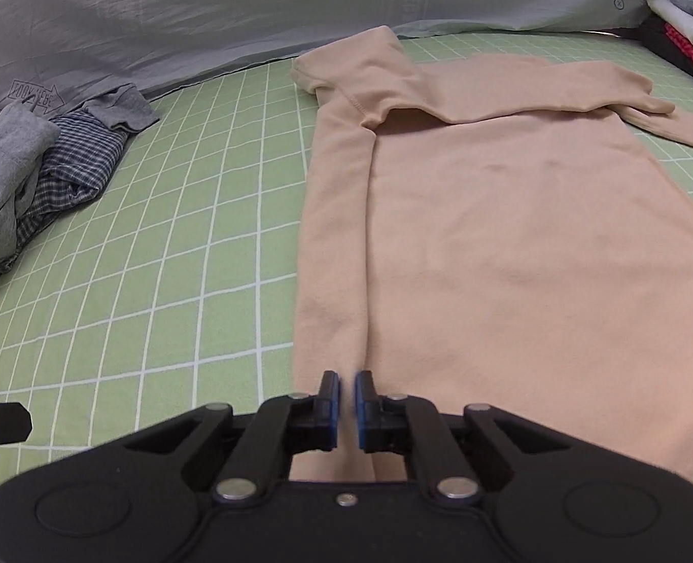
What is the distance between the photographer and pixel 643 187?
8.92 inches

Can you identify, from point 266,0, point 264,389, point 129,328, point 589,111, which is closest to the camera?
point 264,389

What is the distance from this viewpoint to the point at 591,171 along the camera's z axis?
0.24 m

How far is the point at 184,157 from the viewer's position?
354 millimetres

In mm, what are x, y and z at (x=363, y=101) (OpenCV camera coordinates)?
(14, -155, 298)

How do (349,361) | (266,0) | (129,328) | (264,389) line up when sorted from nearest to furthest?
(349,361), (264,389), (129,328), (266,0)

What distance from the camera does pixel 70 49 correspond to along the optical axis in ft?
1.43

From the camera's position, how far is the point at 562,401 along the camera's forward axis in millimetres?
145

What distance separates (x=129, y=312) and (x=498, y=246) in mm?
242

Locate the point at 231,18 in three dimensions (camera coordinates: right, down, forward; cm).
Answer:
(-18.7, -42.3, 47.9)

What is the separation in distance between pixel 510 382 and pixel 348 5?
587 mm

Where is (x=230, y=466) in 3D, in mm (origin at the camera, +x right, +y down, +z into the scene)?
(-21, 33, 60)

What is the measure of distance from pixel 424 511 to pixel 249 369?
5.94 inches

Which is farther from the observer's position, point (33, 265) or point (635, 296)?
point (33, 265)

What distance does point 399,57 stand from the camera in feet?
1.01

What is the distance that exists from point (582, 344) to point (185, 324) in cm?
22.2

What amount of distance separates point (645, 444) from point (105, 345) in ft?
1.03

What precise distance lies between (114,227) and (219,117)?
19.1 cm

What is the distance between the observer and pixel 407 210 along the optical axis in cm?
23.6

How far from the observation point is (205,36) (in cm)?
49.6

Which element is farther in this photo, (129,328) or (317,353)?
(129,328)

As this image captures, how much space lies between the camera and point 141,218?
29.7cm

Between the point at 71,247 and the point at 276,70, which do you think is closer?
the point at 71,247
